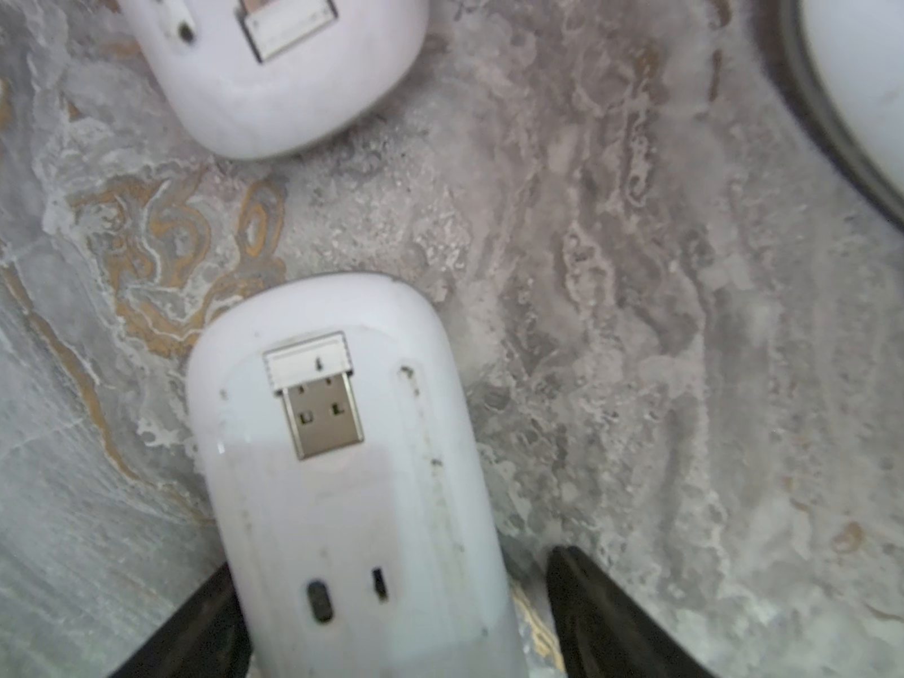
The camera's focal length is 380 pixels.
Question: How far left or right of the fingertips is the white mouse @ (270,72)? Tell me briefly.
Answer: Best guess: 2.3 cm left.

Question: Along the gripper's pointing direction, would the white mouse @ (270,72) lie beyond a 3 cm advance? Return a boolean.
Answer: False

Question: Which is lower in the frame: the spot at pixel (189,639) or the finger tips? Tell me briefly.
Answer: The spot at pixel (189,639) is lower in the frame.

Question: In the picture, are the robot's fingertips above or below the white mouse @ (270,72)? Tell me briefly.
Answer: In the picture, the robot's fingertips are below the white mouse @ (270,72).

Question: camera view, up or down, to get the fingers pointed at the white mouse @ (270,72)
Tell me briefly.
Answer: Looks like up.

